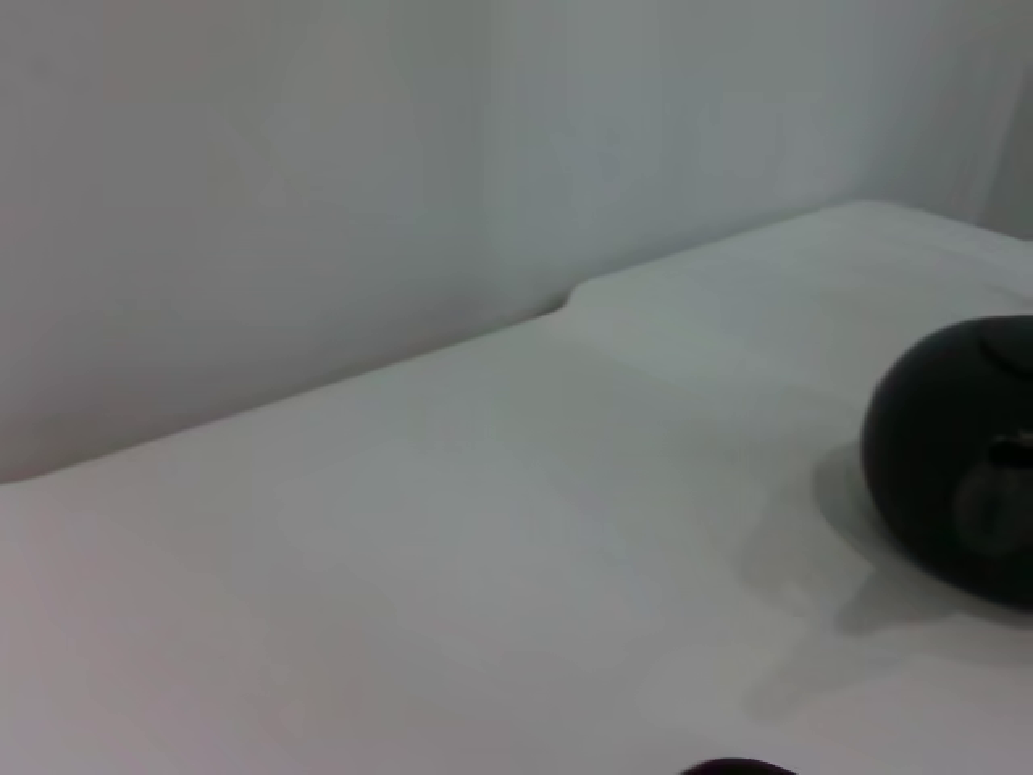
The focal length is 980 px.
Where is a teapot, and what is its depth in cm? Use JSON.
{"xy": [953, 460], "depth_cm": 35.2}
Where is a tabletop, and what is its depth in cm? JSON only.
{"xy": [405, 535], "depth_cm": 38.7}
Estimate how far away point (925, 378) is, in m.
0.382
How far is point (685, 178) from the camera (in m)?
0.667
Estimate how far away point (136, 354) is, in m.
0.450
